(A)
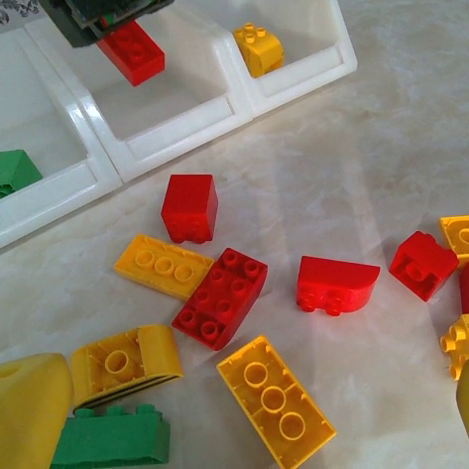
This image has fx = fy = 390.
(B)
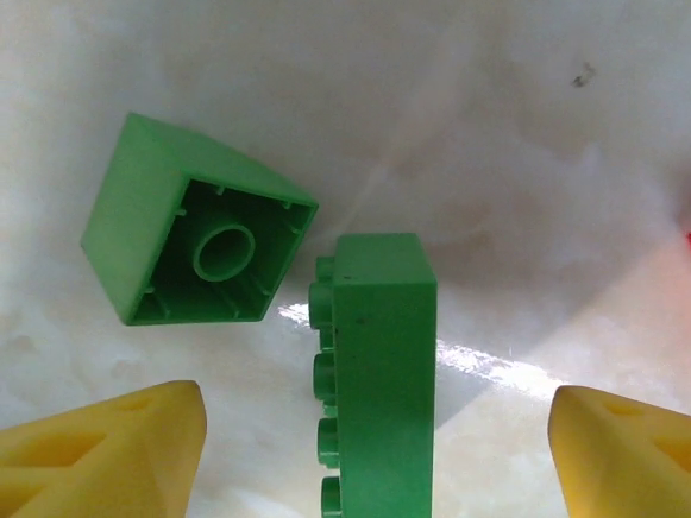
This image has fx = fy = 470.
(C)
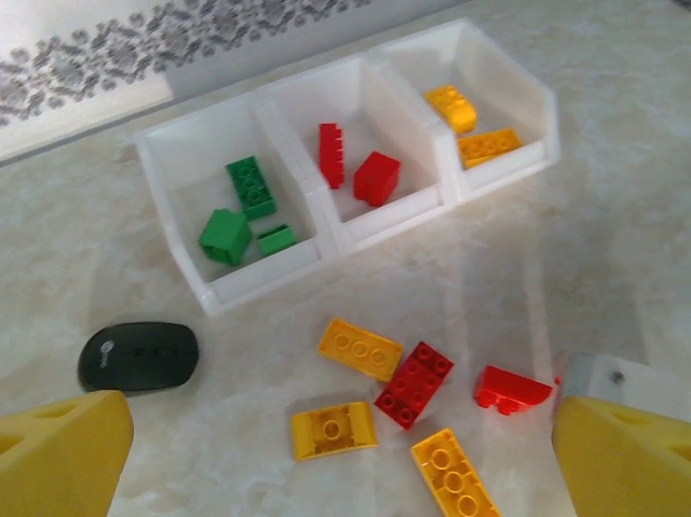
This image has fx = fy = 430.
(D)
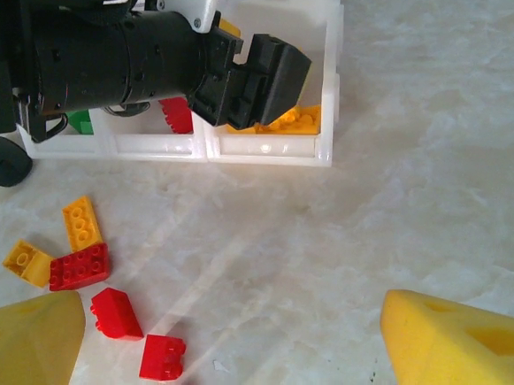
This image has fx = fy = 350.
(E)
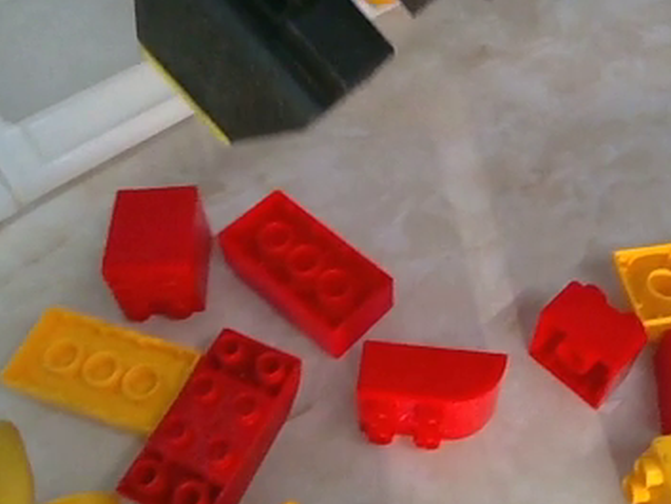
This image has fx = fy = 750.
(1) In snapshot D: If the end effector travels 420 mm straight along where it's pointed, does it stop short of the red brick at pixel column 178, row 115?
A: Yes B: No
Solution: B: No
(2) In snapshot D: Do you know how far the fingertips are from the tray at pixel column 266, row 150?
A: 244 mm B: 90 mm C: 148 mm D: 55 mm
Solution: A: 244 mm
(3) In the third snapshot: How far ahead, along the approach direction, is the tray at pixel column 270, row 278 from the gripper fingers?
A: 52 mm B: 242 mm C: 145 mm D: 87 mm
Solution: B: 242 mm
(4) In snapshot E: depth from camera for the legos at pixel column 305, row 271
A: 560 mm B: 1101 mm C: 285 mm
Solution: C: 285 mm
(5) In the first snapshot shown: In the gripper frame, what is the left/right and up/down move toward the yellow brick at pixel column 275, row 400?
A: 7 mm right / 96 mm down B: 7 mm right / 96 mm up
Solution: A: 7 mm right / 96 mm down
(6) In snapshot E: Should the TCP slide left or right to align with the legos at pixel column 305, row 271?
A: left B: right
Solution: A: left
